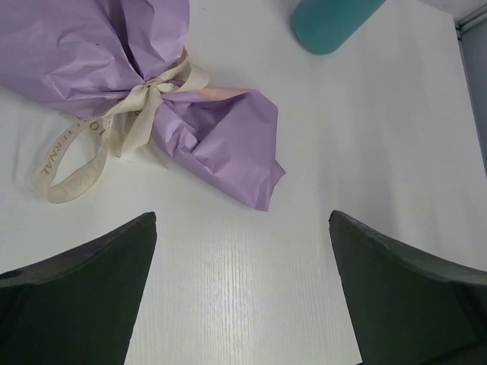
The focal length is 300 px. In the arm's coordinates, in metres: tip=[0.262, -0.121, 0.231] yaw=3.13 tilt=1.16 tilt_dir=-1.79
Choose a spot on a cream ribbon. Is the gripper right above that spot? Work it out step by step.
Cream ribbon: pixel (138, 128)
Spot straight below the gripper: (167, 250)
Offset right in the image ≈ -0.044 m
Offset up in the image ≈ 0.117 m
Image right, in the arm's axes = (cos(yaw), sin(yaw)) = (cos(3.13), sin(3.13)) = (-1.000, 0.012)
Image up, in the arm's axes = (-sin(yaw), cos(yaw)) = (-0.012, -1.000)
Move = offset right × image right + offset up × image up = -0.044 × (-1.000, 0.012) + 0.117 × (-0.012, -1.000) = (0.043, -0.118) m
Target = tip + move = (0.262, -0.121) + (0.043, -0.118) = (0.305, -0.239) m
Distance to move = √(0.043² + (-0.118)²) = 0.126 m
Lined up (within 0.02 m)? 0.126 ≥ 0.02, so no
